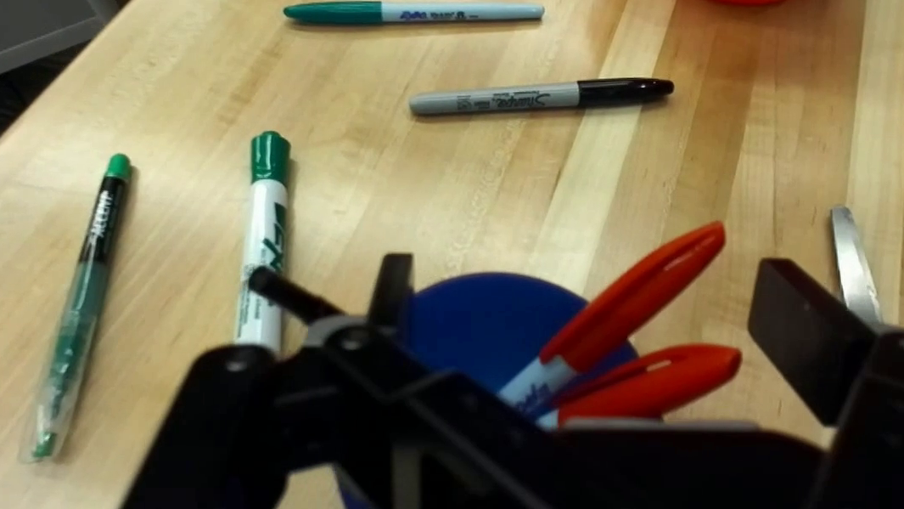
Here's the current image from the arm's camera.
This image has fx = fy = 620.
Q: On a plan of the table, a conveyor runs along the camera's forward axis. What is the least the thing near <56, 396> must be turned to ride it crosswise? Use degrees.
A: roughly 90 deg
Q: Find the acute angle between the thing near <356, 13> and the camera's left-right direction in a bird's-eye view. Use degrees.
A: roughly 3 deg
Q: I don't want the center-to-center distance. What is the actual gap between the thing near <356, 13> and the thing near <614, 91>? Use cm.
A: roughly 5.2 cm
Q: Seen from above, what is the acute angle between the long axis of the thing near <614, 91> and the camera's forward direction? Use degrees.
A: roughly 86 deg
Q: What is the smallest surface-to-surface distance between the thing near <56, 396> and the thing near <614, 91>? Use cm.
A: roughly 13.3 cm
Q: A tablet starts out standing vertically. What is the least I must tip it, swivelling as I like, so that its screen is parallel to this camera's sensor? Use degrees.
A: roughly 65 deg
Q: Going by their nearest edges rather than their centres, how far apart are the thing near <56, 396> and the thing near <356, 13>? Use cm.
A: roughly 11.3 cm
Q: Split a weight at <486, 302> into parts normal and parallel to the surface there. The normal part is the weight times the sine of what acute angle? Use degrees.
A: roughly 88 deg
